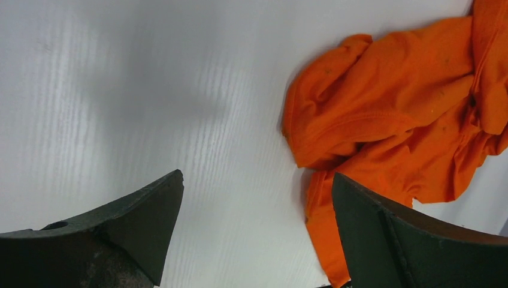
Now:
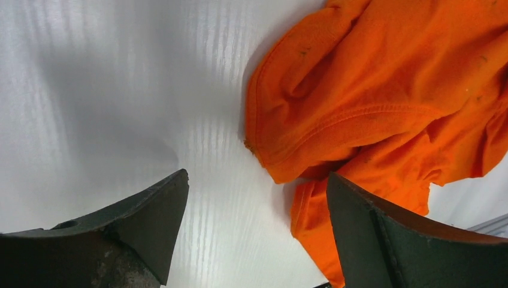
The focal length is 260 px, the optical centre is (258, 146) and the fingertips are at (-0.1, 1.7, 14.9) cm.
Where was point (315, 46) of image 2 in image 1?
[334, 69]
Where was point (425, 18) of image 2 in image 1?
[402, 60]
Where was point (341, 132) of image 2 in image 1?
[348, 129]
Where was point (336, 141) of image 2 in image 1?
[344, 135]
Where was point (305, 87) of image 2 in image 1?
[326, 95]
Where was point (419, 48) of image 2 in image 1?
[399, 79]
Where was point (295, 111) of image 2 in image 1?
[319, 110]
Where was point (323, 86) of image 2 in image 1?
[337, 95]
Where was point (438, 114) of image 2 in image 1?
[413, 124]
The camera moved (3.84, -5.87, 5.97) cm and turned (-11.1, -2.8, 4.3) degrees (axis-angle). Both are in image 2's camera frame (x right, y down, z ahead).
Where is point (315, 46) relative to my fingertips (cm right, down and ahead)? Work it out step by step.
Match in image 1: (334, 69)
Lens distortion: small
Corrected for the turn = (334, 69) rotated by (11.1, 2.8, -4.3) degrees = (347, 2)
Parallax in y = 2 − 46 = -44 px
Pixels from centre = 2 − 146 = -144 px
Depth = (focal length × move down − pixels from centre × move ahead) / parallax = (260 × (-5.87) − (-144) × 5.97) / (-44) = (-1526.2 − (-859.68)) / (-44) = -666.52 / (-44) = 15.1 cm
Right of the camera = (x − centre x) × depth / focal length = (315 − 258) × 15.1 / 260 = 3.3 cm
Down from the camera = (y − centre y) × depth / focal length = (46 − 146) × 15.1 / 260 = -5.8 cm
From the fingertips = (right, down, depth) − fingertips = (3.3, -5.8, 15.1) − (-0.1, 1.7, 14.9) = (3.4, -7.5, 0.2) cm
Between the fingers? no
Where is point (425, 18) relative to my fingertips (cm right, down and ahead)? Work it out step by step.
Match in image 1: (402, 60)
Lens distortion: small
Corrected for the turn = (402, 60) rotated by (11.1, 2.8, -4.3) degrees = (424, -17)
Parallax in y = -17 − 18 = -35 px
Pixels from centre = -17 − 146 = -163 px
Depth = (focal length × move down − pixels from centre × move ahead) / parallax = (260 × (-5.87) − (-163) × 5.97) / (-35) = (-1526.2 − (-973.11)) / (-35) = -553.09 / (-35) = 15.8 cm
Right of the camera ≈ 10.3 cm
Down from the camera ≈ -7.9 cm
From the fingertips = (right, down, depth) − fingertips = (10.3, -7.9, 15.8) − (-0.1, 1.7, 14.9) = (10.4, -9.6, 0.9) cm
Between the fingers? no
